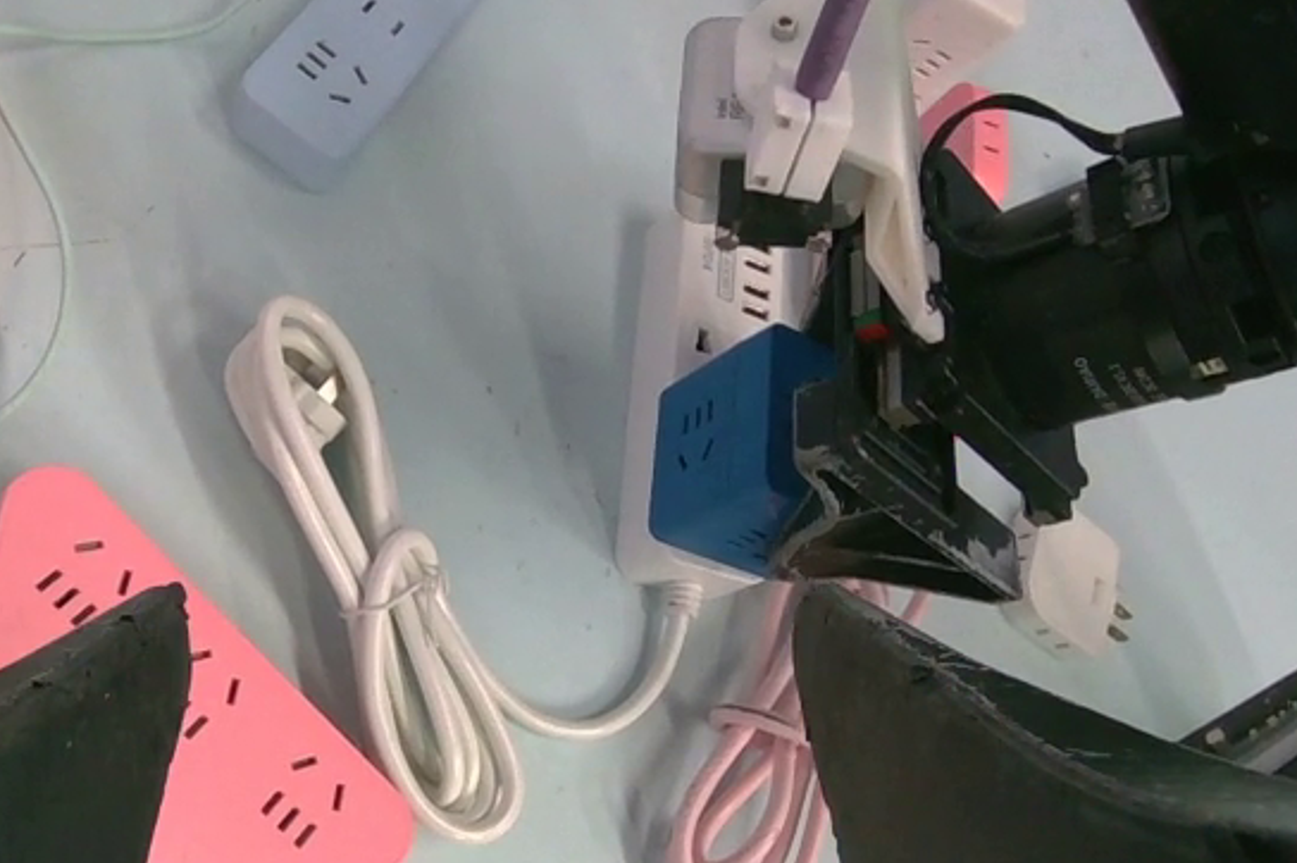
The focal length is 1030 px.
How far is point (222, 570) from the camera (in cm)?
32.2
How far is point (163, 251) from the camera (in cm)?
34.3
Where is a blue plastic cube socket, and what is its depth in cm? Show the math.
Location: (728, 480)
Edge pixels: (709, 558), (759, 335)
Apparent size = sqrt((759 - 709)**2 + (558 - 335)**2) = 229 px
True size ~ 7.4 cm
Depth = focal length * true size / apparent size = 1030 * 7.4 / 229 = 33.3 cm
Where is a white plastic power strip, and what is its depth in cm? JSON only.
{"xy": [377, 22], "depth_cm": 37.4}
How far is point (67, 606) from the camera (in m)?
0.27
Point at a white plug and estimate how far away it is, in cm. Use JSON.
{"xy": [1071, 613], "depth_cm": 46.5}
